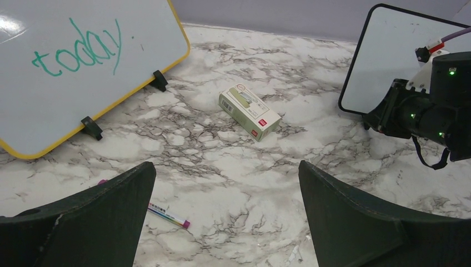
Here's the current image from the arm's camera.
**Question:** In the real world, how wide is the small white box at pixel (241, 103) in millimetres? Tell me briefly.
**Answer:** Somewhere near 61 millimeters.

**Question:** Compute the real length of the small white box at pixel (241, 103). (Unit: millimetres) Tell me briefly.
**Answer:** 113 millimeters, roughly.

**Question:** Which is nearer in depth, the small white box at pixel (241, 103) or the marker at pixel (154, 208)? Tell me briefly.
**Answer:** The marker is closer to the camera.

